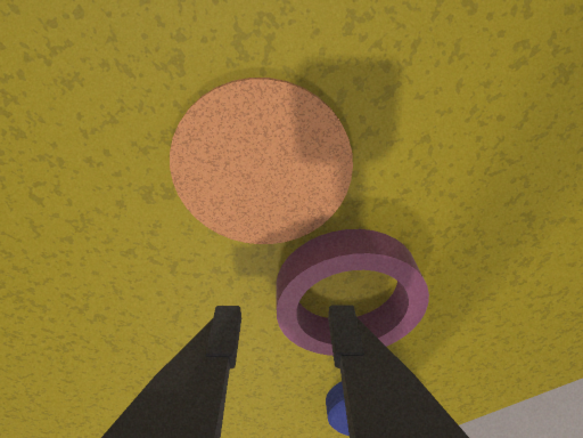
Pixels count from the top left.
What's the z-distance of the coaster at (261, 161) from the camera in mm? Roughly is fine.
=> 188 millimeters
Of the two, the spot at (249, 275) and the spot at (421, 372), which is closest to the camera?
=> The spot at (249, 275)
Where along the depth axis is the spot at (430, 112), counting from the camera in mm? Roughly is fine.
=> 181 millimeters
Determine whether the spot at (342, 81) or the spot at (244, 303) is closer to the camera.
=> The spot at (342, 81)
